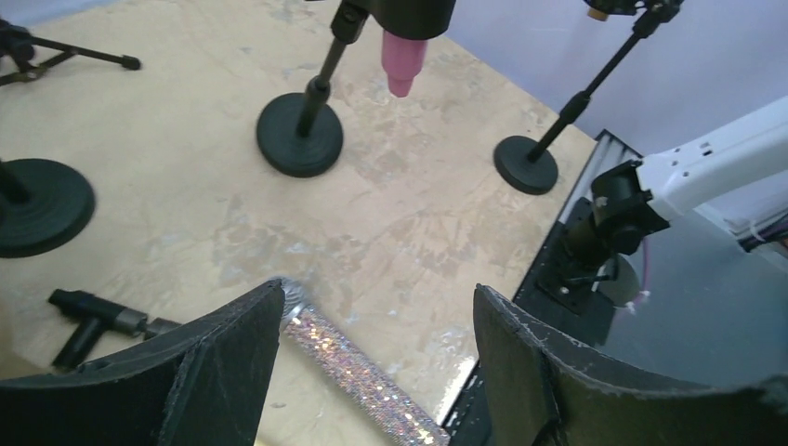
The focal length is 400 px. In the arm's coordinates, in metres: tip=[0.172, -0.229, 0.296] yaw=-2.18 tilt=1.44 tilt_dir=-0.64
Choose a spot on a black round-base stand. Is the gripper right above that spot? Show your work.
Black round-base stand: pixel (47, 197)
Where the gripper would land: (312, 414)
Offset right in the picture ≈ -0.285 m
Offset up in the picture ≈ 0.181 m
Picture right, in the arm's axes = (cos(yaw), sin(yaw)) = (cos(-2.18), sin(-2.18)) = (-0.572, -0.820)
Picture up, in the arm's axes = (-sin(yaw), cos(yaw)) = (0.820, -0.572)
Move = offset right × picture right + offset up × picture up = -0.285 × (-0.572, -0.820) + 0.181 × (0.820, -0.572) = (0.311, 0.130) m
Target = tip + move = (0.172, -0.229) + (0.311, 0.130) = (0.483, -0.099) m
Length of the move = √(0.311² + 0.130²) = 0.337 m
Lined up (within 0.02 m)? 0.337 ≥ 0.02, so no
